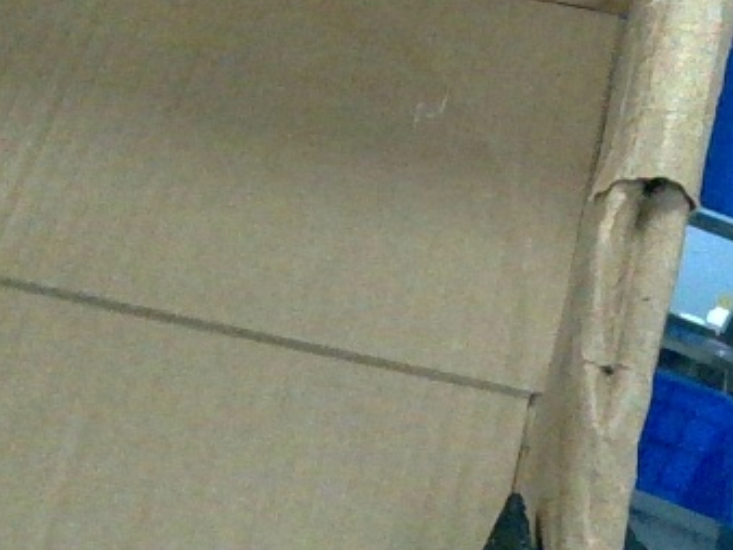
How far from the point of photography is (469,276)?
0.931 ft

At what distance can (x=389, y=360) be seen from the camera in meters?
0.274

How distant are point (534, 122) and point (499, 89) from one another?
0.057ft

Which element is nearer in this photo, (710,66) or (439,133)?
(710,66)

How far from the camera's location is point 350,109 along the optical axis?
30.9 centimetres

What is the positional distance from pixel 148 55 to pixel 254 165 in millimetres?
61

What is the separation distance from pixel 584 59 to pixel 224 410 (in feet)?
0.565

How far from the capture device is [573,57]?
1.012ft

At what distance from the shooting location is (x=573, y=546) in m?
0.075

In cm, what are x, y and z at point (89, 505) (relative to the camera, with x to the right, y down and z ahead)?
(-8.0, 6.8, 26.3)

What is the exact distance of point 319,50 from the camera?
319 millimetres

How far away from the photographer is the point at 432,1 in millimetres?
322

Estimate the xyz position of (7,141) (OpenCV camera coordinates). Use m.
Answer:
(-0.121, -0.045, 0.317)

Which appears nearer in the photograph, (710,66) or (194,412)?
(710,66)

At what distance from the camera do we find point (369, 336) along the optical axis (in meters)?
0.277

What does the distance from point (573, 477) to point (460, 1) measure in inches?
10.74

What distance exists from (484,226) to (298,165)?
0.066m

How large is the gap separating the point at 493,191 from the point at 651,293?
214 mm

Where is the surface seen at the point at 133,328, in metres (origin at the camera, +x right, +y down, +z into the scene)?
(-0.072, 0.017, 0.284)

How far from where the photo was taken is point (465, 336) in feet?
0.903
